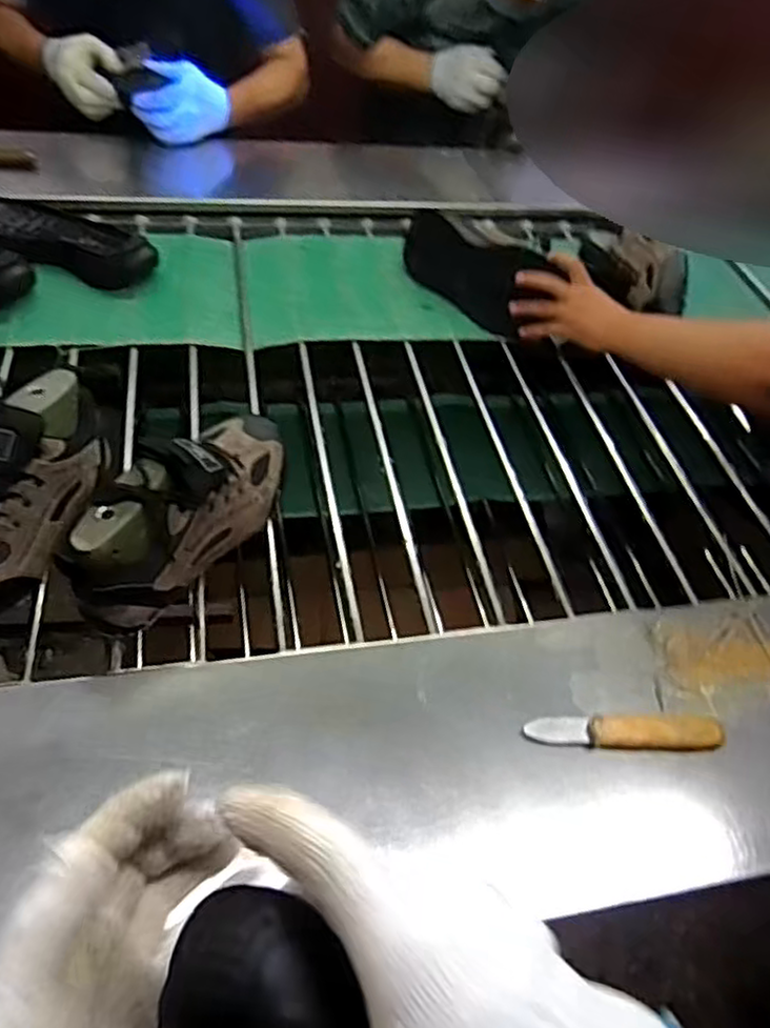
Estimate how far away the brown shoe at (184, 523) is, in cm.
65.7
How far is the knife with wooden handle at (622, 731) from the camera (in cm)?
58.4
